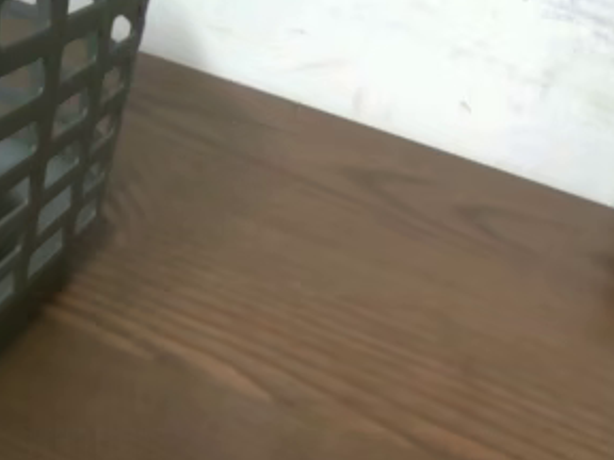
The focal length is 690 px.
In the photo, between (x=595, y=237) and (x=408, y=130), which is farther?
(x=408, y=130)

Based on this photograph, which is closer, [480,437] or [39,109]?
[39,109]

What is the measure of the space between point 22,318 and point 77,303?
1.51 inches

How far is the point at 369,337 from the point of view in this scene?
37.8 centimetres

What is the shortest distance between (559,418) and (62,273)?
0.265 metres

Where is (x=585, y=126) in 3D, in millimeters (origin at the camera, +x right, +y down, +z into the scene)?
(226, -84, 568)

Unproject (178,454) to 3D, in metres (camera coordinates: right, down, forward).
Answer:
(-0.054, 0.094, 0.286)

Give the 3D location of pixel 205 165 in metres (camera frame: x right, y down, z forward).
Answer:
(-0.071, -0.045, 0.491)

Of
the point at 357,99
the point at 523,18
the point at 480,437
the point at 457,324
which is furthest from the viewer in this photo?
the point at 357,99

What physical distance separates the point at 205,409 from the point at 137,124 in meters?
0.271

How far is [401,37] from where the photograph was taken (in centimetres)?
57.6

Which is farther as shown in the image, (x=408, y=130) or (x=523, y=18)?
(x=408, y=130)

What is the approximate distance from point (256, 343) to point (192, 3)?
0.365m

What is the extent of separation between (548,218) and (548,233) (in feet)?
0.082

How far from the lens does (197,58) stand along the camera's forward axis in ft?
2.065

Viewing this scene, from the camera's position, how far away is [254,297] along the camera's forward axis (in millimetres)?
384

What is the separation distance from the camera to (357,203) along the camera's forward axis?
1.631ft

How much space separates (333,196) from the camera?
19.61 inches

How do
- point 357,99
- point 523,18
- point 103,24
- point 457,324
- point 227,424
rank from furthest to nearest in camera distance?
point 357,99 > point 523,18 > point 457,324 > point 227,424 > point 103,24

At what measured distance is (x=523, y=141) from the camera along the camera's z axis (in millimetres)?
588

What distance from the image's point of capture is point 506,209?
0.548m

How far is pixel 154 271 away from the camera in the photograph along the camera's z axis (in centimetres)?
38.0

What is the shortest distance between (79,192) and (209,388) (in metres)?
0.106
